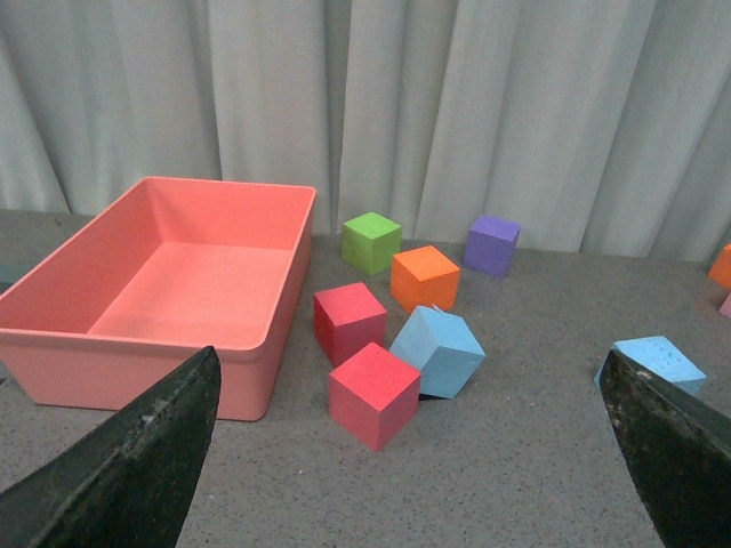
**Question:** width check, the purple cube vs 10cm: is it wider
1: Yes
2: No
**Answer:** 2

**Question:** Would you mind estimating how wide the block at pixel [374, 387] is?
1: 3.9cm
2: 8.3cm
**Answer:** 2

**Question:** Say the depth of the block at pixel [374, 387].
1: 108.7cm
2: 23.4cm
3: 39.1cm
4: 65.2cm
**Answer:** 3

